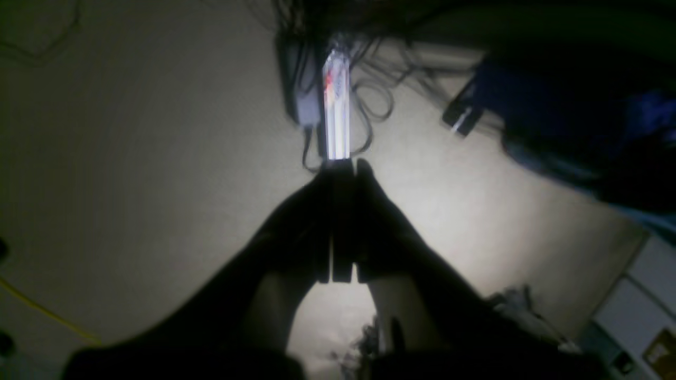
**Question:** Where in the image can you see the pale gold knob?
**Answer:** I can't find the pale gold knob in this picture.

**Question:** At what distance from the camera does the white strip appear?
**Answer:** 72.4 cm

